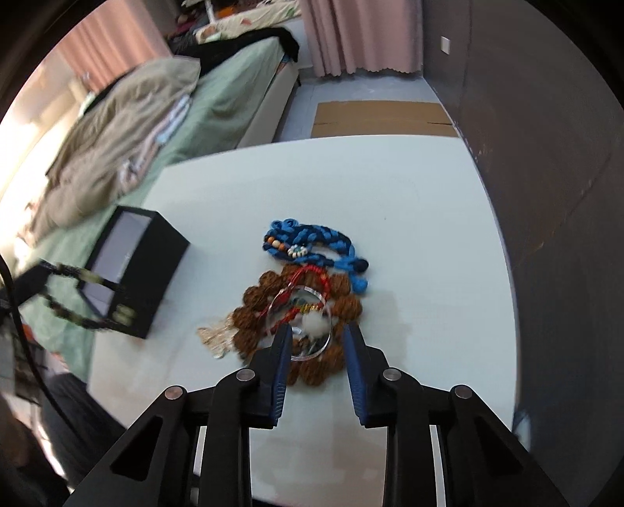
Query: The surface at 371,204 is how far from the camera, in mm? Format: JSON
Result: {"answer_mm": 205}
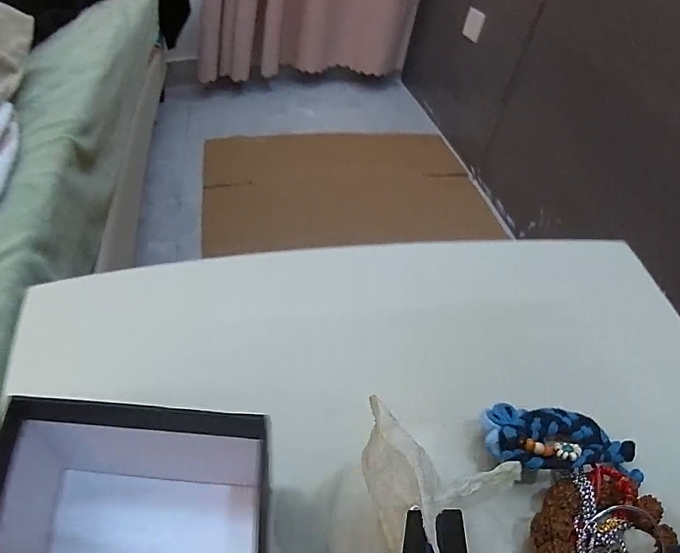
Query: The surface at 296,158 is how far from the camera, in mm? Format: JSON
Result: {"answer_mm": 1260}
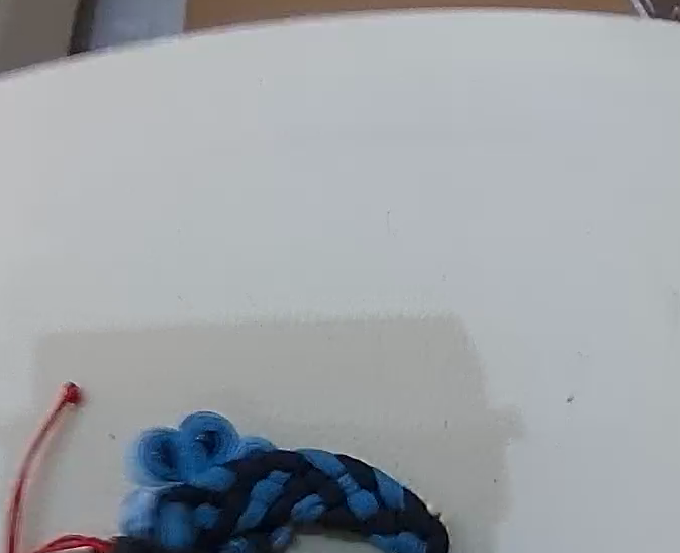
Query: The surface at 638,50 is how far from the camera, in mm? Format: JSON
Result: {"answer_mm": 180}
